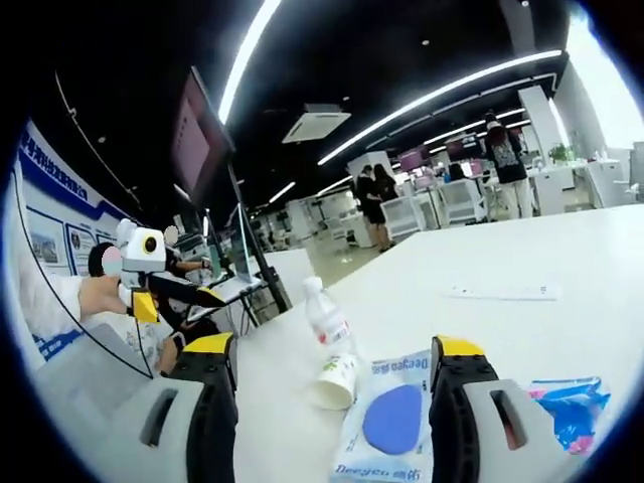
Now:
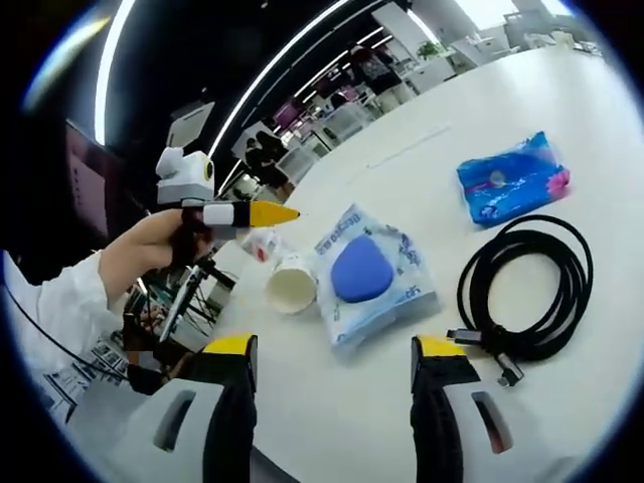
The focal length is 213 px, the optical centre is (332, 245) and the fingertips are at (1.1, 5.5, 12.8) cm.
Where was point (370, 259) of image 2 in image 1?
[408, 416]
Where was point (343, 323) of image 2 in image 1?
[351, 456]
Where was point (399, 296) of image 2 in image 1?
[403, 469]
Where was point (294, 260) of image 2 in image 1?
[346, 369]
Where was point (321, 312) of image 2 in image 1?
[342, 430]
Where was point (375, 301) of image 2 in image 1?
[385, 458]
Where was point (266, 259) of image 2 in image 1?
[325, 343]
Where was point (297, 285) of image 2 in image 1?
[336, 394]
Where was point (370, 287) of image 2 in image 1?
[389, 443]
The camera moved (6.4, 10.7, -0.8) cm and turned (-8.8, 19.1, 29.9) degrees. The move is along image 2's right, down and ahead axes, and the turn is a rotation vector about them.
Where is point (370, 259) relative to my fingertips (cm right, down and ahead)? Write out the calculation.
In image 1: (408, 416)
Lens distortion: too large to triangulate
Estimated depth: about 25.0 cm
Right of the camera = (x - centre x) * depth / focal length = (370 - 332) * 25.0 / 213 = 4.5 cm
Down from the camera = (y - centre y) * depth / focal length = (259 - 245) * 25.0 / 213 = 1.6 cm
Offset = (right, down, depth) - fingertips = (4.5, 1.6, 25.0) - (1.1, 5.5, 12.8) = (3.4, -3.9, 12.2) cm
Between the fingers? no
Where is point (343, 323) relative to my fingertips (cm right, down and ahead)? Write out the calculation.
In image 1: (351, 456)
Lens distortion: too large to triangulate
Estimated depth: about 21.0 cm
Right of the camera: about 1.1 cm
Down from the camera: about 8.1 cm
Offset = (right, down, depth) - fingertips = (1.1, 8.1, 21.0) - (1.1, 5.5, 12.8) = (0.0, 2.6, 8.2) cm
Between the fingers? no
